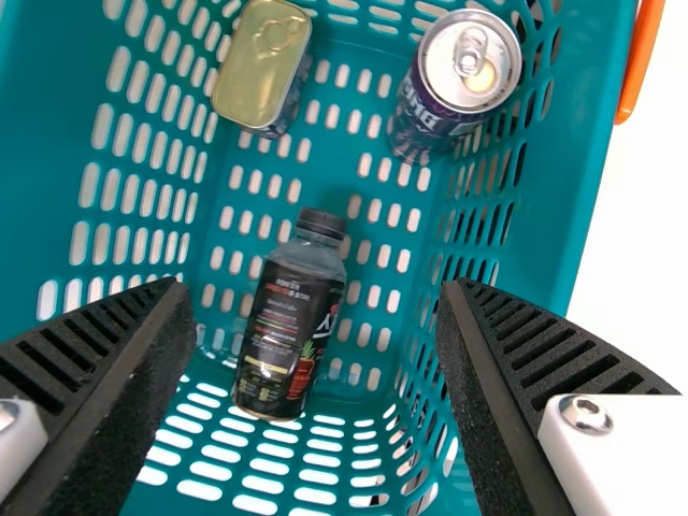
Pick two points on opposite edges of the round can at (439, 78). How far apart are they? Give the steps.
True span ≈ 5.0 cm
Endpoints: (415, 54), (482, 121)
Span in pixels = √((482 − 415)² + (121 − 54)²) = 95 px
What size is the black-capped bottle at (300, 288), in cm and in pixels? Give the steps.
True span ≈ 16.0 cm
Endpoints: (264, 417), (323, 211)
Span in pixels = √((323 − 264)² + (417 − 211)²) = 214 px
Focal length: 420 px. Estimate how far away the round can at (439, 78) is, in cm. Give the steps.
Depth = focal length × true span / span in pixels = 420 × 5.0 / 95 = 22.1 cm
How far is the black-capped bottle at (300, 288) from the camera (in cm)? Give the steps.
Depth = focal length × true span / span in pixels = 420 × 16.0 / 214 = 31.4 cm
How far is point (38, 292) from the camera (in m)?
0.216
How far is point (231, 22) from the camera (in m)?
0.324
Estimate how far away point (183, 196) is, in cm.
32.8
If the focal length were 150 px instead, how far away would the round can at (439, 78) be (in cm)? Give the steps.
Depth = focal length × true span / span in pixels = 150 × 5.0 / 95 = 7.9 cm
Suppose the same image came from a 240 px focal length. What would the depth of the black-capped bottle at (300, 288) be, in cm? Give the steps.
Depth = focal length × true span / span in pixels = 240 × 16.0 / 214 = 17.9 cm
